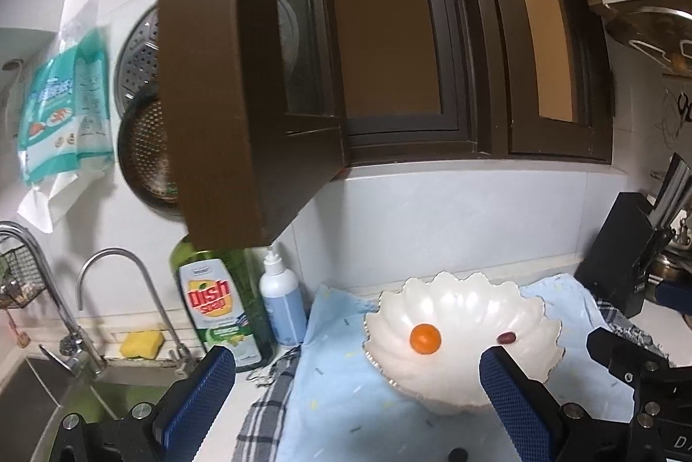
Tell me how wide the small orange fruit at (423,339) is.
47 mm.
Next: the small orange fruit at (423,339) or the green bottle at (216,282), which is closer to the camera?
The green bottle.
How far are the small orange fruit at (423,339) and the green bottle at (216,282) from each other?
297 mm.
